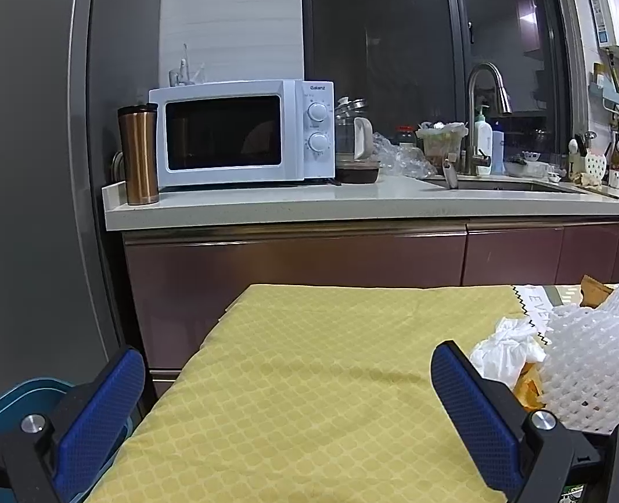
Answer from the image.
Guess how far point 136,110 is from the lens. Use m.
0.609 m or so.
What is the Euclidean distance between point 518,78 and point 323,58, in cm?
About 101.6 cm apart.
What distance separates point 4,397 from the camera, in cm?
Depth: 27.5 cm.
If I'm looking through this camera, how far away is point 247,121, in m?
Around 0.804 m.
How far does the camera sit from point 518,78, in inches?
That's 55.0 in.
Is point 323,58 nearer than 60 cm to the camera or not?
No
